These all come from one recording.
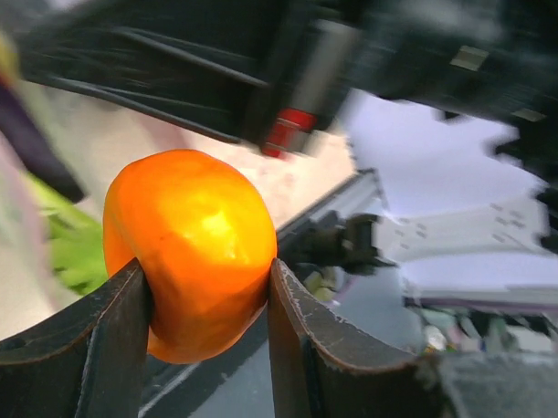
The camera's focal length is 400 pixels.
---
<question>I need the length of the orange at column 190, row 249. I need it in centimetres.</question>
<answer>About 7.1 centimetres, I think.</answer>
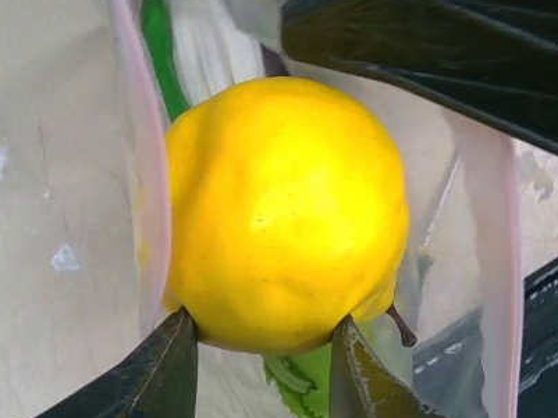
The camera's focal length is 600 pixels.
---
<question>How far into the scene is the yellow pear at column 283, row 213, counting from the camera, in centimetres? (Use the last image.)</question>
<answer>12.2 centimetres from the camera.</answer>
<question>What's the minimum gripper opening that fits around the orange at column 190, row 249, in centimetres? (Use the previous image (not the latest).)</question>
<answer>Around 4.5 centimetres across.</answer>
